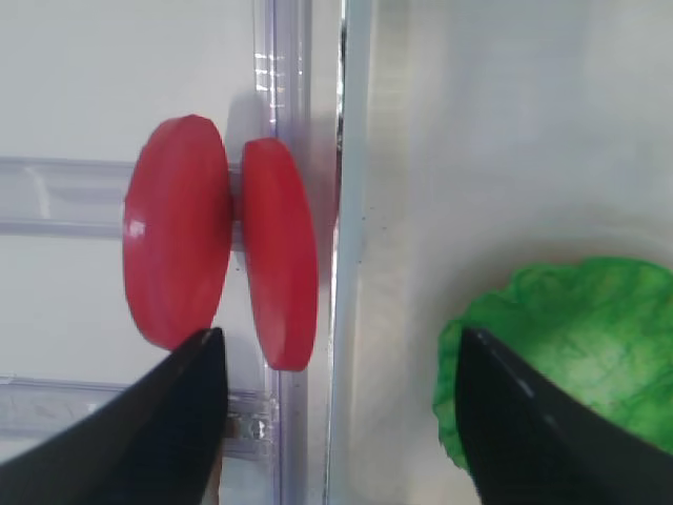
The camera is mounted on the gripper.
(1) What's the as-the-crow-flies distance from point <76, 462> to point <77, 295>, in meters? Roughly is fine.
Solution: 0.20
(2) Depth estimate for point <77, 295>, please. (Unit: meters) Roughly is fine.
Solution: 0.24
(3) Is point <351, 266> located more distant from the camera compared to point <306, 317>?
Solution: Yep
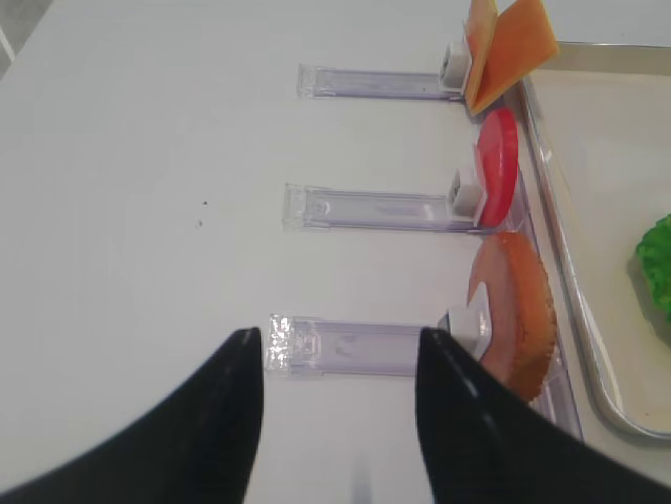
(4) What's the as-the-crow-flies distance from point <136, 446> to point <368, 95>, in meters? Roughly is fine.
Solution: 0.43
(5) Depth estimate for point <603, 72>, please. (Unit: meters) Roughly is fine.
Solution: 0.49
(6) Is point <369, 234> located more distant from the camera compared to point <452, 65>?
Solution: Nope
